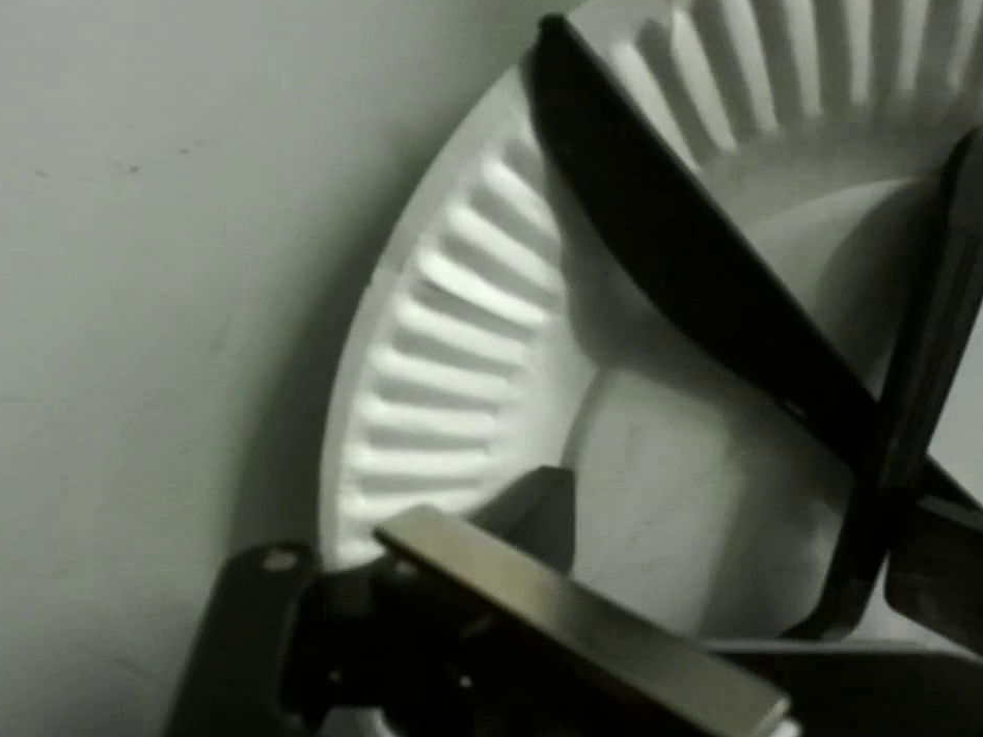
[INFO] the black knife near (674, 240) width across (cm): 2
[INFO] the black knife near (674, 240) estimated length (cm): 9
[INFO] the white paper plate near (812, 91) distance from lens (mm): 127
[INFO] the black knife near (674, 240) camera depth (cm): 13
